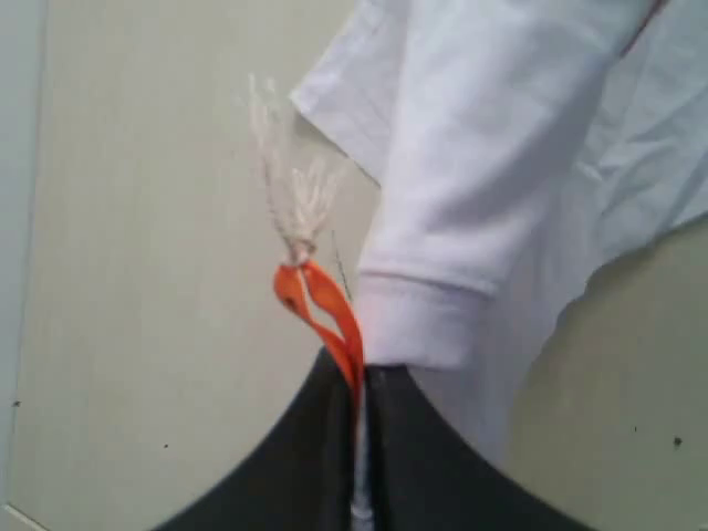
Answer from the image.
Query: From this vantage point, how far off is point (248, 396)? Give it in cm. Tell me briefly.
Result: Depth: 46.0 centimeters.
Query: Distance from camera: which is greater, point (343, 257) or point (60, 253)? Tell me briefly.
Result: The farther one is point (60, 253).
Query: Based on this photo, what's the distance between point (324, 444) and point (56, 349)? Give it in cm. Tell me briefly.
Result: It comes to 54.6 centimeters.
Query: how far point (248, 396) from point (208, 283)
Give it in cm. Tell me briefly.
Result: About 10.1 centimeters, straight-line.
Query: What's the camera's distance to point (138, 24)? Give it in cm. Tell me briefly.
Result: Point (138, 24) sits about 45.9 centimeters away.
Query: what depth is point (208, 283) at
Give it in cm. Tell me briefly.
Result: About 46.4 centimeters from the camera.
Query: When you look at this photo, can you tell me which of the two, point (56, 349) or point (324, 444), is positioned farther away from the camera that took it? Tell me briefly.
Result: Point (56, 349) is farther.
